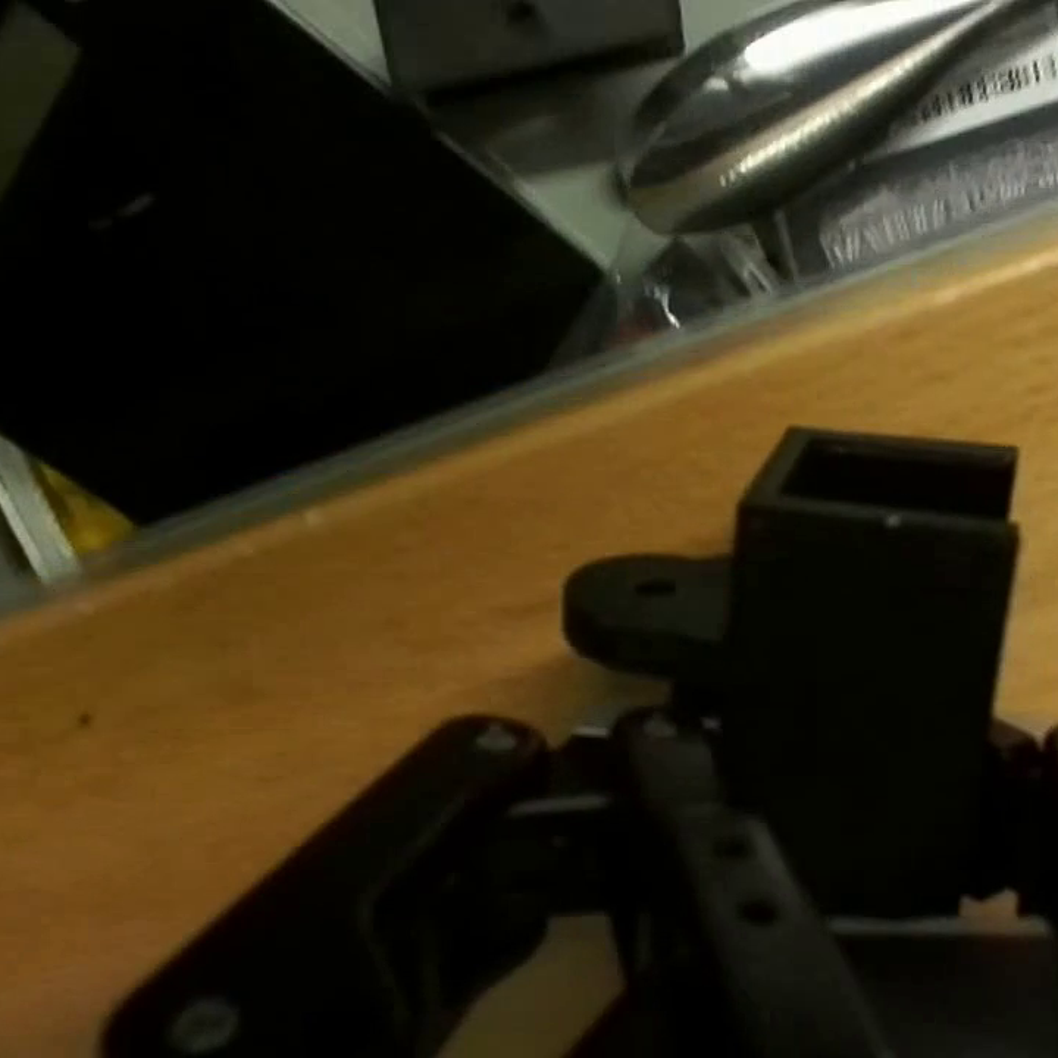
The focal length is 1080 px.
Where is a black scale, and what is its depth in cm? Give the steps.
Position in the image: (209, 269)
Edge pixels: (40, 456), (334, 55)
Span in pixels = √((334 − 40)² + (456 − 55)²) = 497 px
Physical span ≈ 14.5 cm
Depth = focal length × physical span / span in pixels = 1080 × 14.5 / 497 = 31.5 cm
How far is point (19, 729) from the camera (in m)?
0.222
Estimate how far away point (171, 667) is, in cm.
21.2
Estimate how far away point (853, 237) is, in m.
0.278
